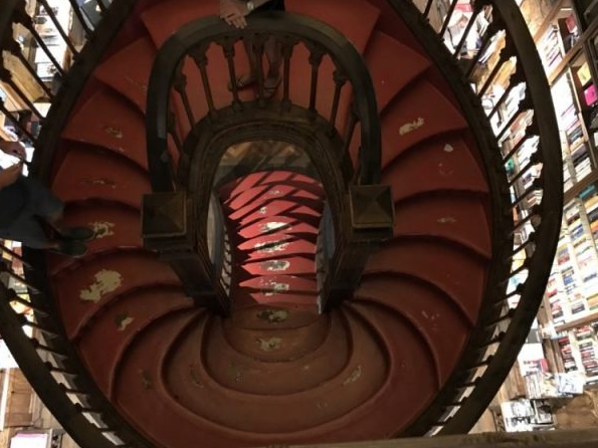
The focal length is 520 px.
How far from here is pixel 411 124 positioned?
3.26m

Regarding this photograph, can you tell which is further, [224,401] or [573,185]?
[573,185]

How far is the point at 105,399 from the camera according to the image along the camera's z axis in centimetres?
291

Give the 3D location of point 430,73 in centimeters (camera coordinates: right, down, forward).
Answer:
(83, -95, 329)

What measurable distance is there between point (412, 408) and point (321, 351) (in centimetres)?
69

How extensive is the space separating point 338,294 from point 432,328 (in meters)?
0.60

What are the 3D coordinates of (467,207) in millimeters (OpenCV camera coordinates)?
(1048, -103, 3239)

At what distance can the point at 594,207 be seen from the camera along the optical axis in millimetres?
3880

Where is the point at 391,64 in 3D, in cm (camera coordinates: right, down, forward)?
(59, -101, 331)

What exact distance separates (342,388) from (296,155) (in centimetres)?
212

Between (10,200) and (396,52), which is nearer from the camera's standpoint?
(10,200)

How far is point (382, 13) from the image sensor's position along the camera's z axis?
331 centimetres

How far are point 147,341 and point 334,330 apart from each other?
46.7 inches

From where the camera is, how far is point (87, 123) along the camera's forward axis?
323 centimetres

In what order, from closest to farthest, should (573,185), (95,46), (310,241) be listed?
(95,46)
(573,185)
(310,241)

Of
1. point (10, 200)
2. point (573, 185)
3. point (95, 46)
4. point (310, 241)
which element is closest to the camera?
point (10, 200)

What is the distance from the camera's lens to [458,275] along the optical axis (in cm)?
320

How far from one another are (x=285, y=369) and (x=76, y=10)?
240 centimetres

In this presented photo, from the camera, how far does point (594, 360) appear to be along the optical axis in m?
4.12

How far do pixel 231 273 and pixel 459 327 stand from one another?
2.21 meters

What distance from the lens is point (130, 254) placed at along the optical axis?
3.23 metres

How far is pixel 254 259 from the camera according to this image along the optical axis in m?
4.83

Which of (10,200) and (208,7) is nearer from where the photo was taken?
(10,200)
